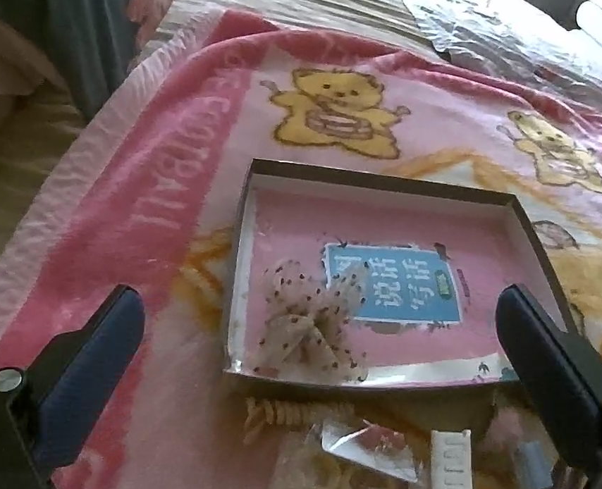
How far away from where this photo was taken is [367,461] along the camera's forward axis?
0.825ft

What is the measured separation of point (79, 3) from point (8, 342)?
315 millimetres

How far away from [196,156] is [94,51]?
0.530ft

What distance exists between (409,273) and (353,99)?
307 mm

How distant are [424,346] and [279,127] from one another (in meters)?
0.311

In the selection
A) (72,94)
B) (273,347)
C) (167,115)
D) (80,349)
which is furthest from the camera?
(167,115)

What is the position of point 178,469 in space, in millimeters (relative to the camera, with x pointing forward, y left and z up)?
(252, 80, -151)

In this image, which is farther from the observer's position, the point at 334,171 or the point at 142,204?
the point at 334,171

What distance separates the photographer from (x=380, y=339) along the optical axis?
1.146 feet

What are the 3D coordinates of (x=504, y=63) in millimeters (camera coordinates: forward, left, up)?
(798, -438, 376)

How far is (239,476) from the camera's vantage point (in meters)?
0.257

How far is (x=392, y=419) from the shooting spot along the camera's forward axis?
302 mm

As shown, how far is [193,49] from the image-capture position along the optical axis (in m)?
0.570

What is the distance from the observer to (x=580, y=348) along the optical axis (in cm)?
7.9

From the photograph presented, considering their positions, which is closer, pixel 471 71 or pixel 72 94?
pixel 72 94

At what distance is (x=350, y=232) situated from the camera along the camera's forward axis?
0.425 meters

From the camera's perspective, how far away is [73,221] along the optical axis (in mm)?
365

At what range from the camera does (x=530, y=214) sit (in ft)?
1.639

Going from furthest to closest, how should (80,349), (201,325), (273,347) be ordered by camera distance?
(201,325) > (273,347) > (80,349)

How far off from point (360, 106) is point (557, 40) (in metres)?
1.086

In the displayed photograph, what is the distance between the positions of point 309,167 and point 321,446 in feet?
0.876

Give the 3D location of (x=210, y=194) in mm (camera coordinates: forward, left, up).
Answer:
(426, 91, 49)

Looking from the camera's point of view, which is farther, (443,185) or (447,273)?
(443,185)
